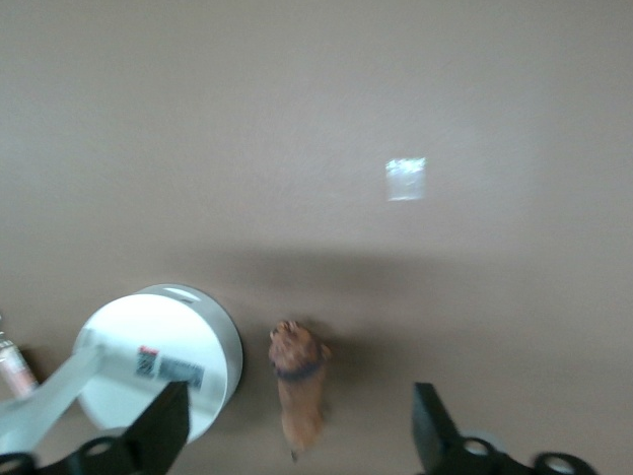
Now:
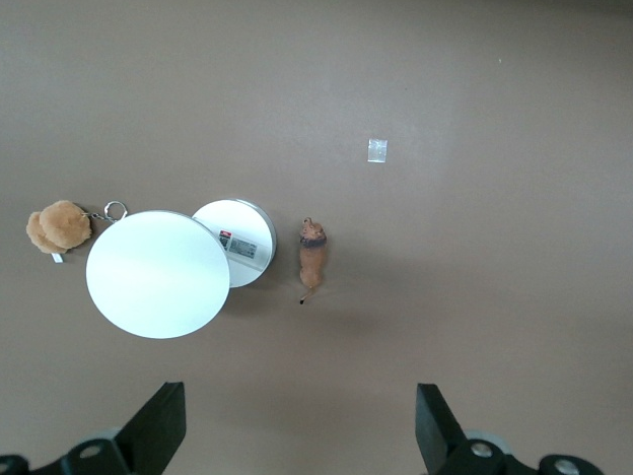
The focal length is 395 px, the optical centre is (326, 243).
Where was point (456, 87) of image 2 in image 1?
[541, 50]
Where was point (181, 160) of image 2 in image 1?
[74, 228]
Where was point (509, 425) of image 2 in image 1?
out of view
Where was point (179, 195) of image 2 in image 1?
[76, 285]
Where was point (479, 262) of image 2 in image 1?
[615, 364]
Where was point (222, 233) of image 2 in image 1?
[143, 351]
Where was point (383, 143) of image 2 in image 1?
[415, 165]
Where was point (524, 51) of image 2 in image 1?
out of view
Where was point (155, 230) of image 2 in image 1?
out of view
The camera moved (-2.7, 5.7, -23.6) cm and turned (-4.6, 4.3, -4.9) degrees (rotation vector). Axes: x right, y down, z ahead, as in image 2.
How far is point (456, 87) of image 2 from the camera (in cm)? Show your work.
In image 1: (541, 50)
Lens distortion: small
Corrected for the turn = (541, 50) rotated by (4.6, -4.3, 4.9) degrees = (529, 36)
Parallax in x = 529 - 456 = 73 px
Pixels from centre = 529 - 326 = 203 px
Depth = (focal length * move right - pixels from centre * move ahead) / parallax = (395 * (-2.7) - 203 * (-23.6)) / 73 = (-1066.5 - (-4790.8)) / 73 = 3724.3 / 73 = 51.0 cm
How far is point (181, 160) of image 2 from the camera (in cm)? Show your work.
In image 1: (74, 228)
Lens distortion: small
Corrected for the turn = (74, 228) rotated by (4.6, -4.3, 4.9) degrees = (31, 170)
Parallax in x = 31 - 181 = -150 px
Pixels from centre = 31 - 326 = -295 px
Depth = (focal length * move right - pixels from centre * move ahead) / parallax = (395 * (-2.7) - (-295) * (-23.6)) / (-150) = (-1066.5 - 6962) / (-150) = -8028.5 / (-150) = 53.5 cm
